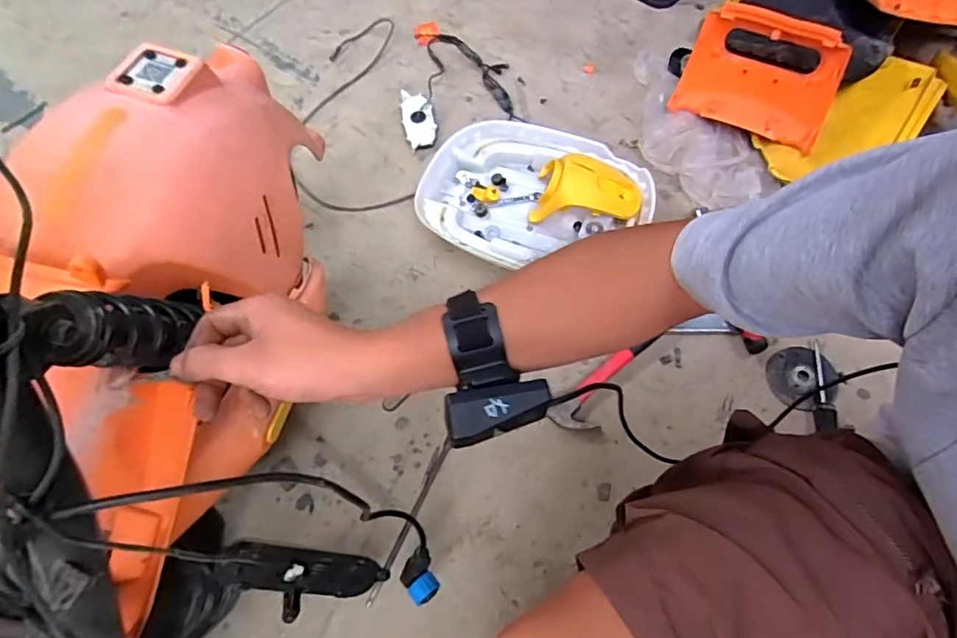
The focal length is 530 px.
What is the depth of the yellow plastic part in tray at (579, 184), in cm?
82.8
